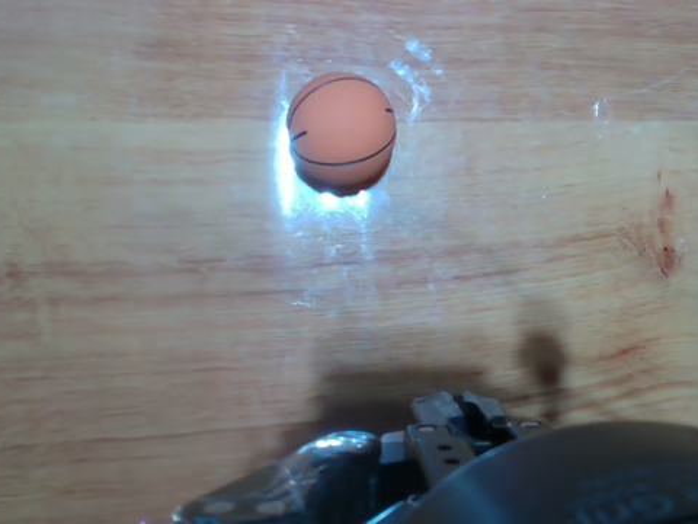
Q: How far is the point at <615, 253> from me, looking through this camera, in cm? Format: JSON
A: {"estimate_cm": 39.5}
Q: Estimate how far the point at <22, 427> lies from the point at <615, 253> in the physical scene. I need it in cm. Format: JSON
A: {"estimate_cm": 36.6}
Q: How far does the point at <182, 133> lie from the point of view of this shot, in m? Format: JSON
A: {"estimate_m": 0.388}
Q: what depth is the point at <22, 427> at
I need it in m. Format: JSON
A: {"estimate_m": 0.388}
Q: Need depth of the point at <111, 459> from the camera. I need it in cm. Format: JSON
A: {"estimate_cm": 38.9}
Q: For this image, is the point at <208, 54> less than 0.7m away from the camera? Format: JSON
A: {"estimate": true}
